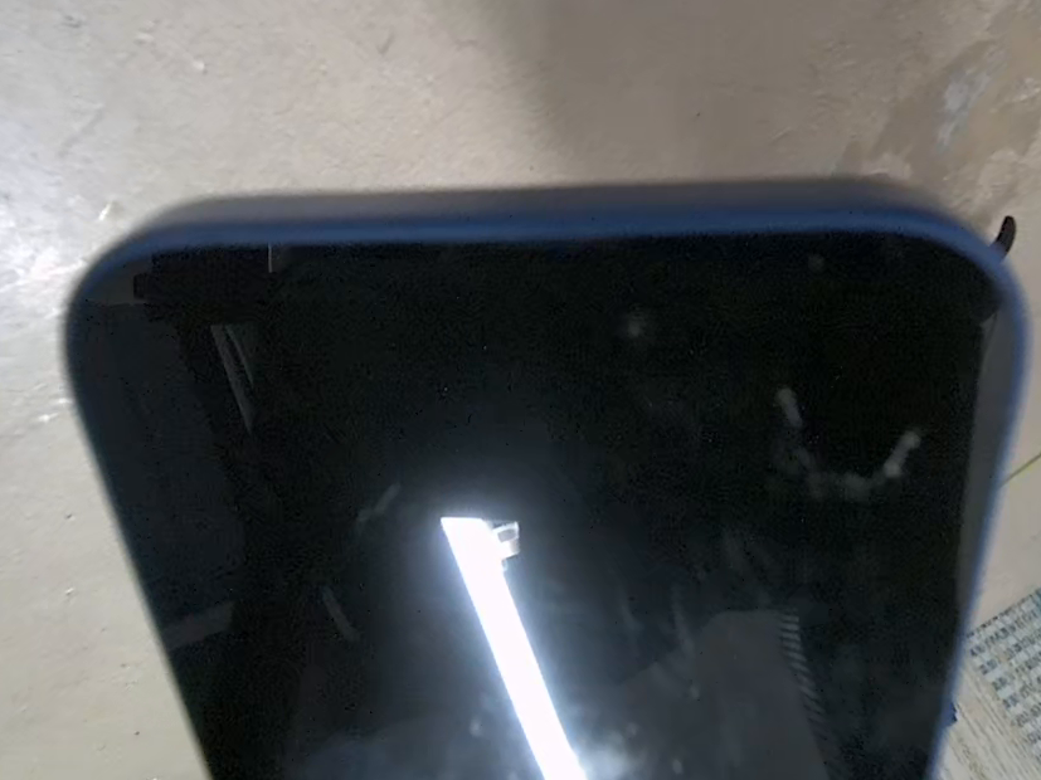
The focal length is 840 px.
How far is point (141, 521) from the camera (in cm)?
7.0
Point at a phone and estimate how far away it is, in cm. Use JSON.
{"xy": [550, 474], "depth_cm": 6.8}
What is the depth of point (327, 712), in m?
0.08
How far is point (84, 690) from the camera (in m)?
0.23
